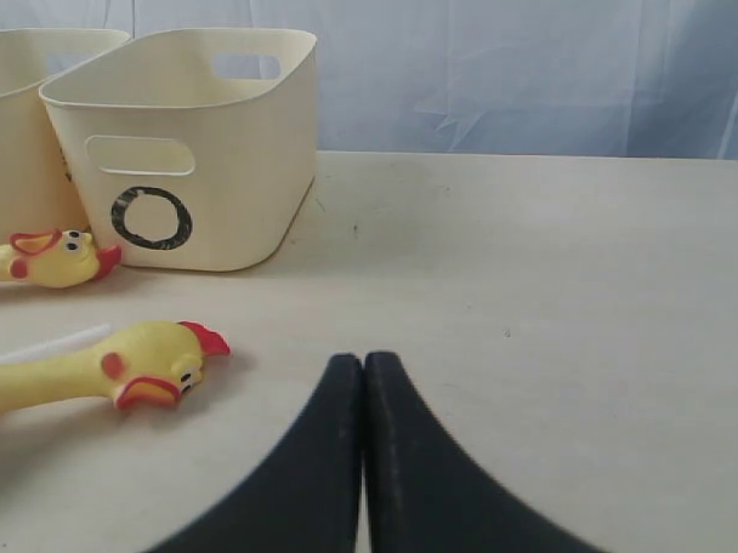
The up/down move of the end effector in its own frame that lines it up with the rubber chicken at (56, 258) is 10.0 cm down.
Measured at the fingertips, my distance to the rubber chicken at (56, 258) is 39.8 cm.
